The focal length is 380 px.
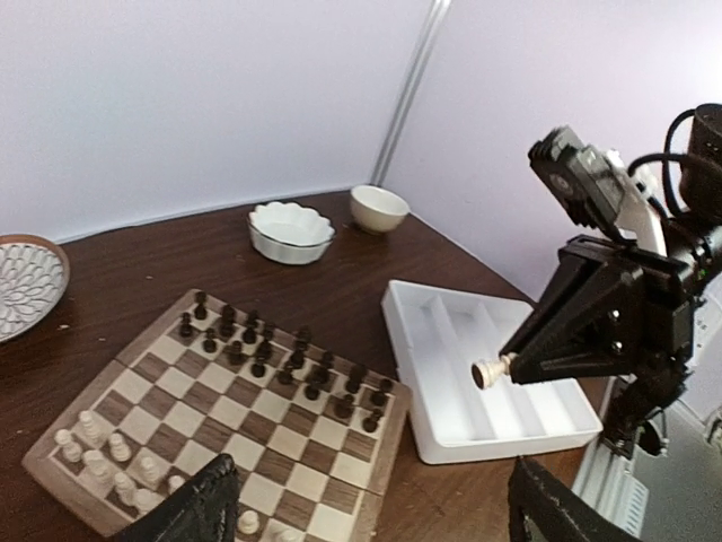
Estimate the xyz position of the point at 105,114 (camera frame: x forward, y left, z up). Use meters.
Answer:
(0.413, 0.377, 0.238)

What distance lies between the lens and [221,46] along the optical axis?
0.48 m

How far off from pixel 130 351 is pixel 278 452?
18.1cm

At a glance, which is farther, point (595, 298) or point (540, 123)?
point (540, 123)

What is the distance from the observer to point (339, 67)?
67.6 centimetres

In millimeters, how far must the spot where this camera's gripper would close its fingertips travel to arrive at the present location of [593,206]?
160

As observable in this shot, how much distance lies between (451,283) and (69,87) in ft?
2.28

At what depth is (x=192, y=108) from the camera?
0.52 metres

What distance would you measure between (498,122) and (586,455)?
667mm

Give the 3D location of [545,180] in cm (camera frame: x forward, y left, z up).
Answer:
(18.6, -9.4, 5.5)

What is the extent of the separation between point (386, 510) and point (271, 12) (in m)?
0.71

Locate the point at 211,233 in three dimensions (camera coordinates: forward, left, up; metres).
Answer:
(0.577, 0.259, 0.080)

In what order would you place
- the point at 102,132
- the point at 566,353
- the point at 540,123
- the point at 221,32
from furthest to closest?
the point at 540,123
the point at 221,32
the point at 102,132
the point at 566,353

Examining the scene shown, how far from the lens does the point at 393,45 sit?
0.74 m

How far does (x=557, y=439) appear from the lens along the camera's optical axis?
403 mm

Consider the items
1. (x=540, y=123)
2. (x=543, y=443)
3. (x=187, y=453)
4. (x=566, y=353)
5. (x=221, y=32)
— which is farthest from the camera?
(x=540, y=123)

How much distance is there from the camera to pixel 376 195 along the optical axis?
30.21 inches

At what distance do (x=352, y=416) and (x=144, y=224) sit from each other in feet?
1.49

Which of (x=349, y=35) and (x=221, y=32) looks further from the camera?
(x=349, y=35)

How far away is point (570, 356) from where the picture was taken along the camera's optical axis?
200 millimetres

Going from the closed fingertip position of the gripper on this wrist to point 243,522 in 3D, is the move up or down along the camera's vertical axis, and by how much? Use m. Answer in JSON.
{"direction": "down", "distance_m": 0.125}

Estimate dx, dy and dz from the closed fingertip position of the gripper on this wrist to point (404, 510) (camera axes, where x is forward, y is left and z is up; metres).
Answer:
(0.224, -0.031, -0.164)

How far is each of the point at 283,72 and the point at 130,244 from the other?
0.39 meters

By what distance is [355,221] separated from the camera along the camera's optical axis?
751 mm

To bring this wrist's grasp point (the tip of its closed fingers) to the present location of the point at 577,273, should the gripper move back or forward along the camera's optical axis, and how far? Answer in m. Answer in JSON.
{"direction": "forward", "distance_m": 0.106}

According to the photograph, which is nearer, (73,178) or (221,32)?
(73,178)

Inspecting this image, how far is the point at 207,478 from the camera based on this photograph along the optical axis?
0.252 feet
